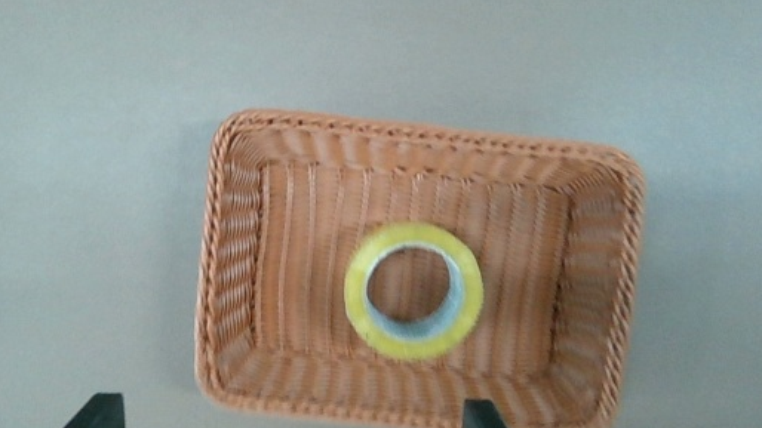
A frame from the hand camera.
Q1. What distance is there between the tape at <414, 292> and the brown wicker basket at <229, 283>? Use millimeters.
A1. 165 millimeters.

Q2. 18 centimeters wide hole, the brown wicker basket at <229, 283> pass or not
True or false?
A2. False.

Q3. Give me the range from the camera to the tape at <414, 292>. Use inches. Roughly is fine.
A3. 20 inches.

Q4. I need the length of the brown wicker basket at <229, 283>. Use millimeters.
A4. 347 millimeters.

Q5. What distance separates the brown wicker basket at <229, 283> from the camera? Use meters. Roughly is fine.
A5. 0.49 meters.

